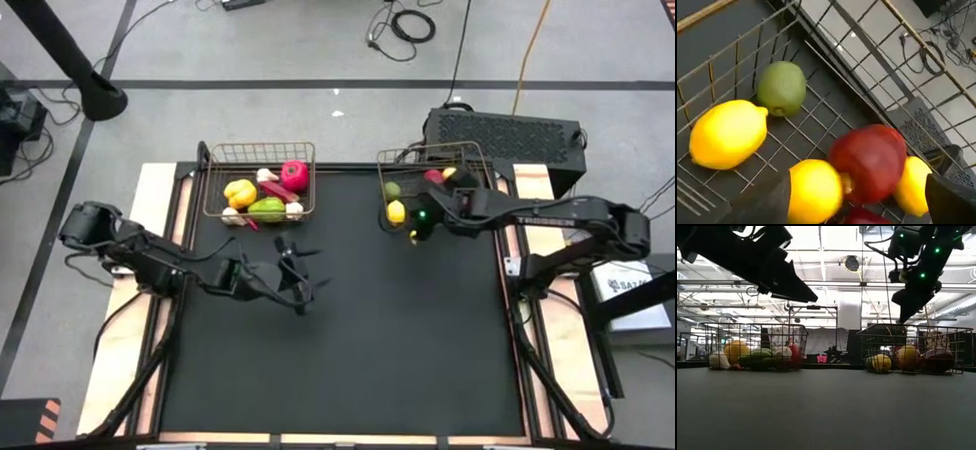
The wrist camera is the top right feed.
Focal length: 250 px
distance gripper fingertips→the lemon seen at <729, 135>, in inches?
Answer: About 5.2 inches.
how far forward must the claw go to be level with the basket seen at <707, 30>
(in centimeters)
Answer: 18.7 centimeters ahead.
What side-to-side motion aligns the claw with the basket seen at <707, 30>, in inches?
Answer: For the basket seen at <707, 30>: 5.9 inches to the left.
